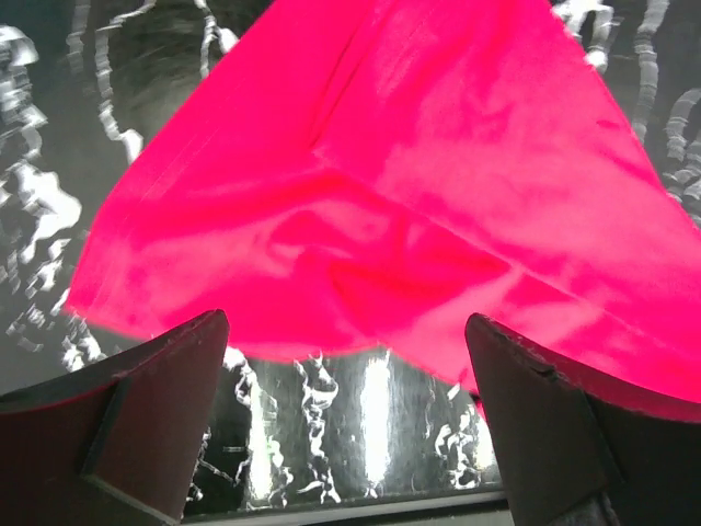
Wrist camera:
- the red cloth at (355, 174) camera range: 237mm.
